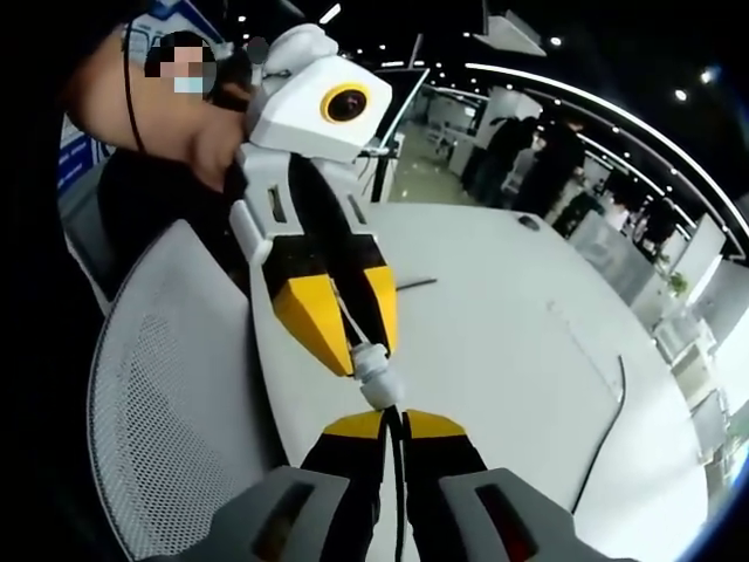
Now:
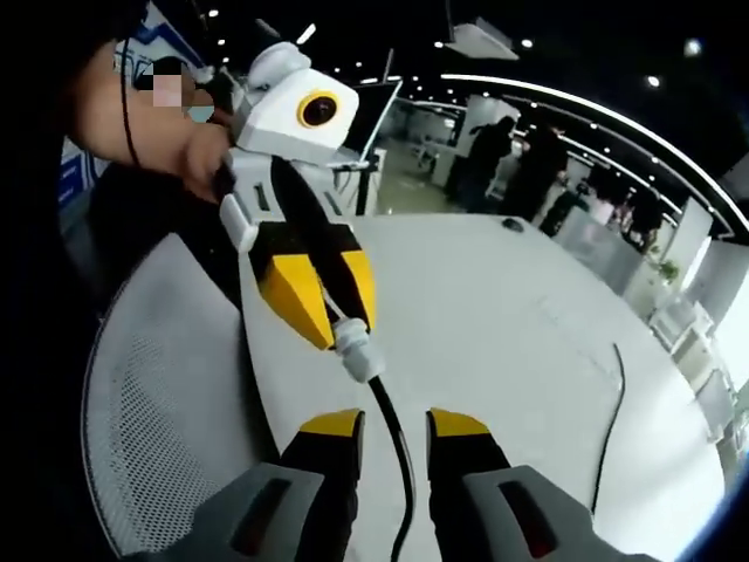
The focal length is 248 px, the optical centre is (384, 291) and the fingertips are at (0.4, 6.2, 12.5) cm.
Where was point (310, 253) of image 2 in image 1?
[330, 270]
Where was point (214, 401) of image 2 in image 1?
[220, 394]
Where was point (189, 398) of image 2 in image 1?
[195, 392]
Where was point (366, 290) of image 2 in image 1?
[388, 312]
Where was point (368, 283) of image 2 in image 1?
[390, 304]
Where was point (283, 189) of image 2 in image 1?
[302, 193]
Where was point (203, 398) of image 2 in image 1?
[209, 392]
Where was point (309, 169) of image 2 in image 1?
[331, 168]
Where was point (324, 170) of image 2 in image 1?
[348, 169]
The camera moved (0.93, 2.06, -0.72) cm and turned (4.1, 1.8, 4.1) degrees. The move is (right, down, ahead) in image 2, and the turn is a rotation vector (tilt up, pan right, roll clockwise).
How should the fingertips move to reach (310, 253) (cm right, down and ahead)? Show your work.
Same point in image 1: (330, 270)
Lens distortion: small
Corrected for the turn = (330, 270) rotated by (-4.1, -1.8, -4.1) degrees = (321, 292)
Shift in y = 292 - 253 = 39 px
Pixels from centre = 292 - 291 = 1 px
Depth = (focal length * move down - pixels from centre * move ahead) / shift = (248 * 2.06 - 1 * (-0.72)) / 39 = (510.88 - (-0.72)) / 39 = 511.6 / 39 = 13.1 cm
Right of the camera = (x - centre x) * depth / focal length = (310 - 384) * 13.1 / 248 = -3.9 cm
Down from the camera = (y - centre y) * depth / focal length = (253 - 291) * 13.1 / 248 = -2.0 cm
Offset = (right, down, depth) - fingertips = (-3.9, -2.0, 13.1) - (0.4, 6.2, 12.5) = (-4.3, -8.2, 0.6) cm
Between the fingers? no
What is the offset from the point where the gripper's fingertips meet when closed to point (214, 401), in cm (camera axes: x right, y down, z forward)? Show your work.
Same point in image 1: (220, 394)
Lens distortion: large, but it has little effect on this depth
Corrected for the turn = (220, 394) rotated by (-4.1, -1.8, -4.1) degrees = (211, 431)
Shift in y = 431 - 401 = 30 px
Pixels from centre = 431 - 291 = 140 px
Depth = (focal length * move down - pixels from centre * move ahead) / shift = (248 * 2.06 - 140 * (-0.72)) / 30 = (510.88 - (-100.8)) / 30 = 611.68 / 30 = 20.4 cm
Right of the camera: about -18.5 cm
Down from the camera: about 11.9 cm
Offset = (right, down, depth) - fingertips = (-18.5, 11.9, 20.4) - (0.4, 6.2, 12.5) = (-18.9, 5.7, 7.9) cm
Between the fingers? no
